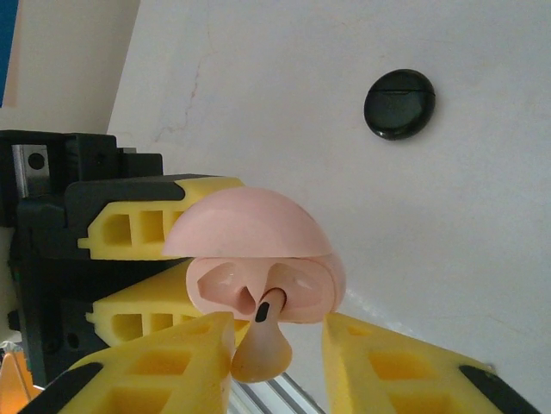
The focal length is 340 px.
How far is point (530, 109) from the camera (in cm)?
20.2
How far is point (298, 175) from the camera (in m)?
0.308
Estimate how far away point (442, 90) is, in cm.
23.4
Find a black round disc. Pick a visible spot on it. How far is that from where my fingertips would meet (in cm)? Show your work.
Where the fingertips would meet: at (278, 328), depth ≈ 9.4 cm
Black round disc: at (399, 108), depth ≈ 23.5 cm
Forward = object depth − fingertip depth = 23.5 − 9.4 = 14.1 cm
Right of the fingertips ≈ 8.6 cm
Down from the fingertips ≈ -10.2 cm
Distance = √(forward² + right² + down²) = √(14.1² + 8.6² + (-10.2)²) = 19.4 cm
